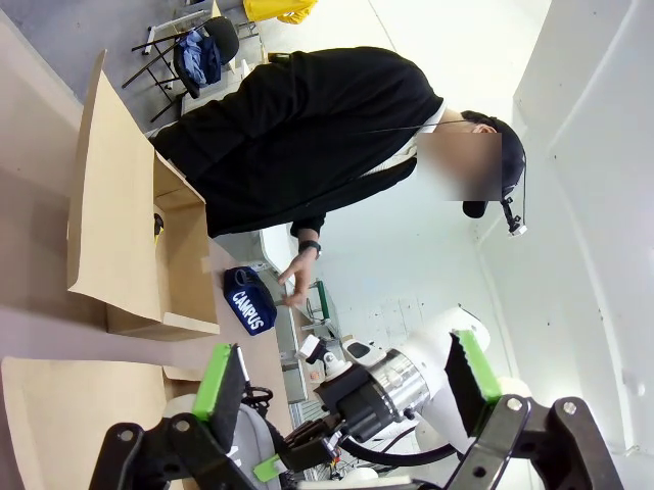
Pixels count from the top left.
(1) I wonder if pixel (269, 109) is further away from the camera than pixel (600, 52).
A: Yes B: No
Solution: B
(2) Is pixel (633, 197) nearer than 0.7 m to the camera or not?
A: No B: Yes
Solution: A
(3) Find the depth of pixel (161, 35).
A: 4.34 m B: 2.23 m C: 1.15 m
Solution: B
